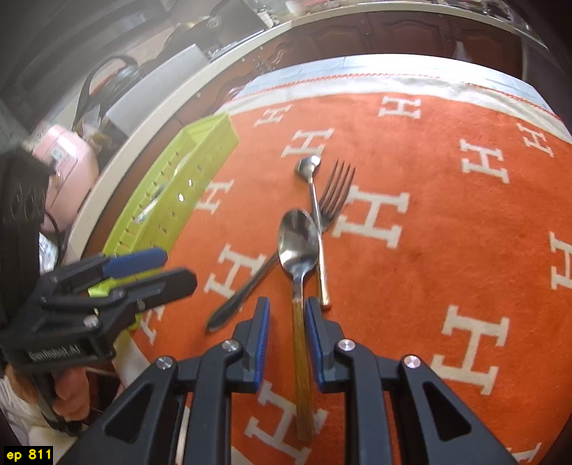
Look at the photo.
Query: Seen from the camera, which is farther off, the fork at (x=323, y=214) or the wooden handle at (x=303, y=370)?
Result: The fork
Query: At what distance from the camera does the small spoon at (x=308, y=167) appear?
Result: 18.1cm
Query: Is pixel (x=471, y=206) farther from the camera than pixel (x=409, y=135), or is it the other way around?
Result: Pixel (x=409, y=135)
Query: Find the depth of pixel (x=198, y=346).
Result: 15.0cm
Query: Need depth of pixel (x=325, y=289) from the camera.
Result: 12.8cm
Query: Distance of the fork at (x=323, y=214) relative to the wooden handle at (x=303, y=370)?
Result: 10.4cm
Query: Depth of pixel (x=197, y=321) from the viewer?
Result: 16.2cm
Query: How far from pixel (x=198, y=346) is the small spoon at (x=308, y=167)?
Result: 17.5cm
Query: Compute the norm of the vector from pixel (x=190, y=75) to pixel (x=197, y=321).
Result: 62.2cm
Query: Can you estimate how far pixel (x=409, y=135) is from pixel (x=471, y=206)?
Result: 8.9cm
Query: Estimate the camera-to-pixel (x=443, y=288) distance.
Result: 10.0cm
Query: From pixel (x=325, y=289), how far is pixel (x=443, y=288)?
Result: 7.2cm
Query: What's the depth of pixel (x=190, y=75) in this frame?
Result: 42.0cm
